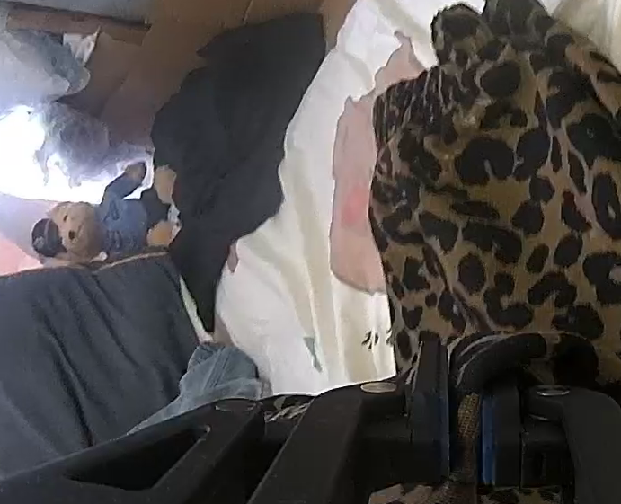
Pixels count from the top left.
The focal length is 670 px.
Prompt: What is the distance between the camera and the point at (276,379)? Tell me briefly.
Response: Along the camera's viewing axis, the point at (276,379) is 29.5 inches out.

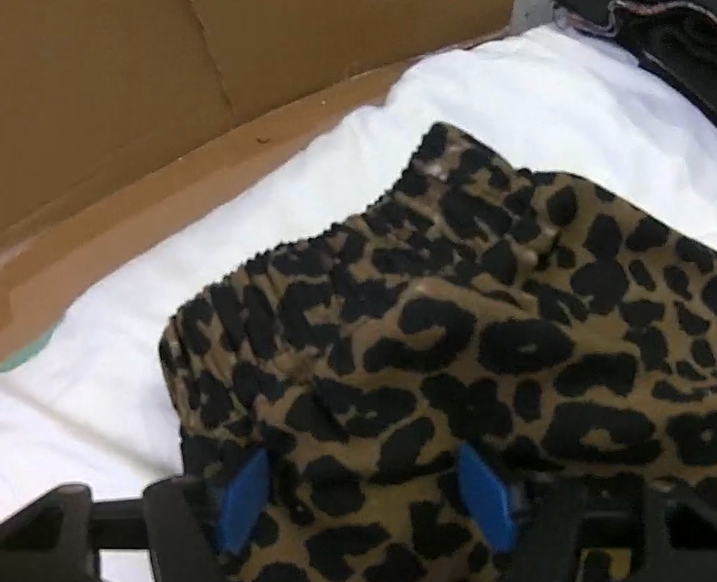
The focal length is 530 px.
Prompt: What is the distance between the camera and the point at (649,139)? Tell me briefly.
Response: Along the camera's viewing axis, the point at (649,139) is 9.8 inches out.

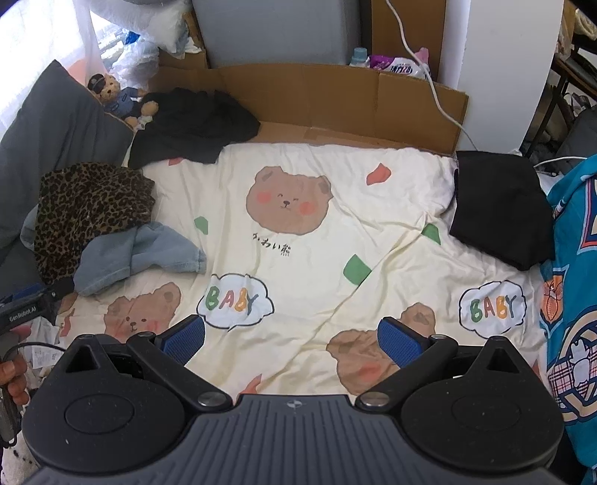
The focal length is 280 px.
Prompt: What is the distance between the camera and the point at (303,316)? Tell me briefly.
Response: Along the camera's viewing axis, the point at (303,316) is 19.8 inches out.

